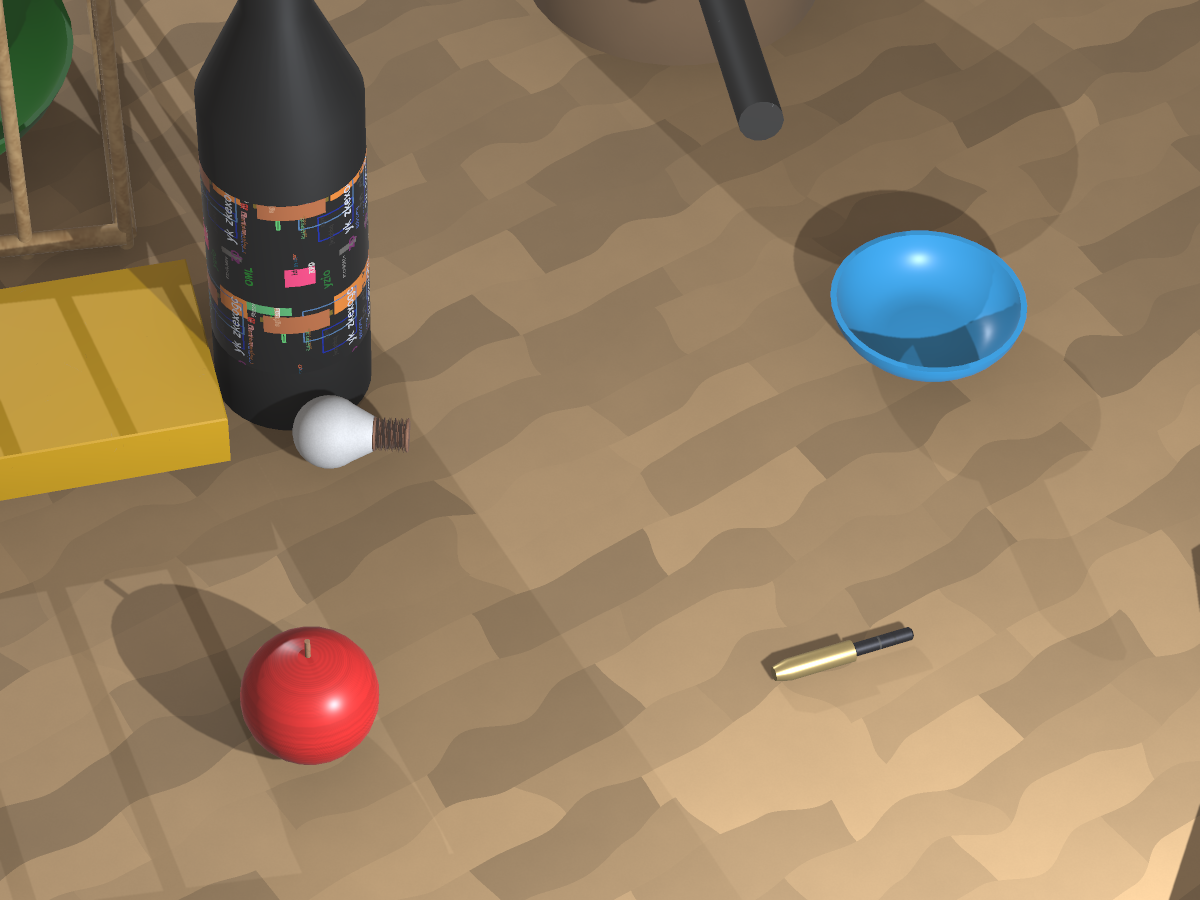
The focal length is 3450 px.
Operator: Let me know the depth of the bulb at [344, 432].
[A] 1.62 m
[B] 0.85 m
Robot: A
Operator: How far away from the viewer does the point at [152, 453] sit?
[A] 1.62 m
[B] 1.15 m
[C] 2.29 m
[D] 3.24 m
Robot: A
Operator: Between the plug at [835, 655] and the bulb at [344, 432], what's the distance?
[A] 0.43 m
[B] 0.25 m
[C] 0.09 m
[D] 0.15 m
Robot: B
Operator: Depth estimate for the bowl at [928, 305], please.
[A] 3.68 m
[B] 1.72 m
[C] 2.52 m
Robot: B
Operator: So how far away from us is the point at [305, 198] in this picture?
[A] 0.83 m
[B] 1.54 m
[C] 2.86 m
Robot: B
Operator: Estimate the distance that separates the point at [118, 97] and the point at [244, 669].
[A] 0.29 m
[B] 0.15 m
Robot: A
